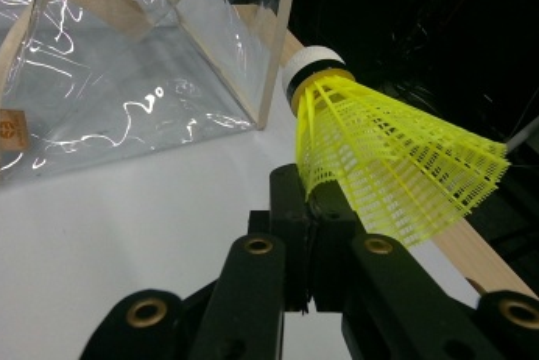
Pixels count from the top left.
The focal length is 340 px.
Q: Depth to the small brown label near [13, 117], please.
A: 25.6 cm
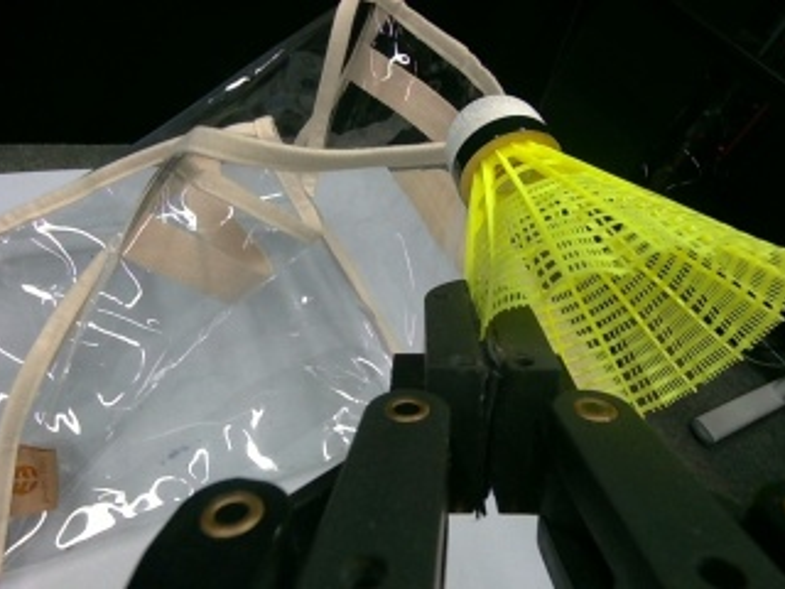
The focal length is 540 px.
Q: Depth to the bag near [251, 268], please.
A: 30.2 cm
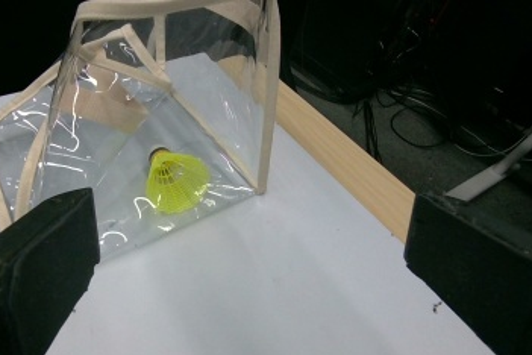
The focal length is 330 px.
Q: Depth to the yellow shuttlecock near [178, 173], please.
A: 33.7 cm
